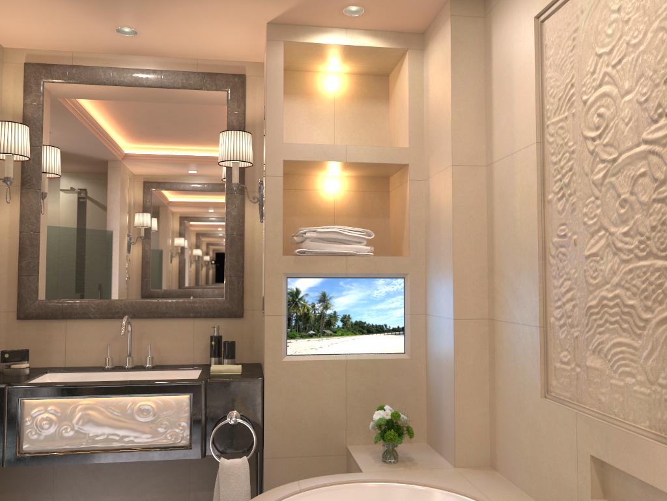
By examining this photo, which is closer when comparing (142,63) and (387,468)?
(387,468)

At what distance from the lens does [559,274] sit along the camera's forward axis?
1.91m

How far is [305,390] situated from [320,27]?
5.57 feet

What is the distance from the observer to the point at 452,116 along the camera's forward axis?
2.42 m

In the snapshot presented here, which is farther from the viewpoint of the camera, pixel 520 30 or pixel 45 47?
pixel 45 47

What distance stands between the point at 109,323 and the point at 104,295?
15 centimetres

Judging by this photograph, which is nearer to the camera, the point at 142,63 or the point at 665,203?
the point at 665,203

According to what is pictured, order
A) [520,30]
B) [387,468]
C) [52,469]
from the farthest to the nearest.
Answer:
[52,469], [387,468], [520,30]

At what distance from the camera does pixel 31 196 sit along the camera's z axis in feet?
9.62

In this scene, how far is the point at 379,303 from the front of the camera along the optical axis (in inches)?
108

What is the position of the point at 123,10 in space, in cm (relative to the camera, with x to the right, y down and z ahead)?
(-94, -107, 257)

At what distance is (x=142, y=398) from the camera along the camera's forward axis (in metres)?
2.51

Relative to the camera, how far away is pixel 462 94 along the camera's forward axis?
2435 mm

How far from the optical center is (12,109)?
9.77 feet

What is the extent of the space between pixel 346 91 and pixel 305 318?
127 centimetres

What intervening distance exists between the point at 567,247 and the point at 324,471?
1501mm

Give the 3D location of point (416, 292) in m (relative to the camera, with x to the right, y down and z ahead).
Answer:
(0.39, 0.20, 2.75)

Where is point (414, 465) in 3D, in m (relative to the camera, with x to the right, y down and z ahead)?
(0.33, 0.88, 2.38)

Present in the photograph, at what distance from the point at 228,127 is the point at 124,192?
65 cm

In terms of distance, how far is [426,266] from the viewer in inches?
108

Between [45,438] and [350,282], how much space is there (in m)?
1.48

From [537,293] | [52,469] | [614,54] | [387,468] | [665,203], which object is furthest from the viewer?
[52,469]

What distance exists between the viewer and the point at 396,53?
113 inches
